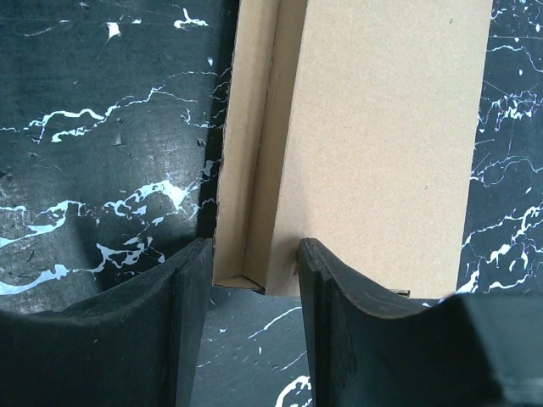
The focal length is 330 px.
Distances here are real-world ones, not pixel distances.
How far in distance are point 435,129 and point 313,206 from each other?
0.091 meters

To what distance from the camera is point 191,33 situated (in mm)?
157

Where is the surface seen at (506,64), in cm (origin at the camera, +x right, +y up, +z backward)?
(19.3, 11.7, -27.3)

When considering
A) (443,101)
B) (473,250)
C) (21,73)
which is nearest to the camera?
(21,73)

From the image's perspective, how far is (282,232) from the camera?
14.6cm

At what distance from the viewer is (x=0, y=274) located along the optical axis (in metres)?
0.127

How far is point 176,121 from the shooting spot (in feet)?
0.508

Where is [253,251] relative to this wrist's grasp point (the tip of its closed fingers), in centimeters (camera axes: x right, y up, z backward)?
(-0.1, -0.4, -0.5)

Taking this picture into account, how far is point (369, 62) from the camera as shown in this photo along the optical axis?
16.3 cm

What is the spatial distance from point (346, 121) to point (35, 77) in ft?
0.434

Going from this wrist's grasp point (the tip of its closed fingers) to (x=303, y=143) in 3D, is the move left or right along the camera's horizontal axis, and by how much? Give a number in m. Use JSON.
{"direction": "right", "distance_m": 0.022}

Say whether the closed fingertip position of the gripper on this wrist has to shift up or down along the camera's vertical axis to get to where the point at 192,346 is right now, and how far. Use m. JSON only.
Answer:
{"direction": "down", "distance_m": 0.032}

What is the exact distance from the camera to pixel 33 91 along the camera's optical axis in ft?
0.426

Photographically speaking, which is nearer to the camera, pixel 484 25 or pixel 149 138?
pixel 149 138

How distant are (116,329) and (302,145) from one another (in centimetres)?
11.1

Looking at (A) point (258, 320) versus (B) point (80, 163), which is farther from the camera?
(A) point (258, 320)

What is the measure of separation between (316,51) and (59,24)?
0.107 meters

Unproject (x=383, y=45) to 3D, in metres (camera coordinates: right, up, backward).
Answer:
(0.056, 0.081, -0.166)

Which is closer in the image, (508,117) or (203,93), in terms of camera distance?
(203,93)

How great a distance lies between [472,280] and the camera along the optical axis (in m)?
0.262

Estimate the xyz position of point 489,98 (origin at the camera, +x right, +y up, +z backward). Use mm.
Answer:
(173, 86, -264)

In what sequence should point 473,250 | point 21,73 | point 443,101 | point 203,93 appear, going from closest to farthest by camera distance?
point 21,73
point 203,93
point 443,101
point 473,250

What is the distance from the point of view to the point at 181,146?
156mm

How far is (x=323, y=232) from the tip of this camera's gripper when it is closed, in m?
0.033

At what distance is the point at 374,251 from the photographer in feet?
0.559

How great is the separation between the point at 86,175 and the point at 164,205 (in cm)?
3.4

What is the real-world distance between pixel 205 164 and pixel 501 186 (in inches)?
9.85
